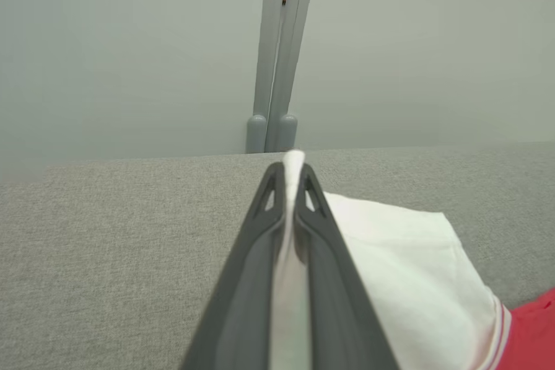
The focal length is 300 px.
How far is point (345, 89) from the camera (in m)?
0.613
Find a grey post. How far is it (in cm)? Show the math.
Position in the image: (280, 48)
Edges: (258, 45), (300, 50)
Apparent span = √((300 - 258)² + (50 - 45)²) = 42 px
Actual span ≈ 7.5 cm
Depth = focal length · actual span / apparent span = 300 · 7.5 / 42 = 53.6 cm
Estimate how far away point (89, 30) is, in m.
0.441
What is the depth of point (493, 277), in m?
0.220
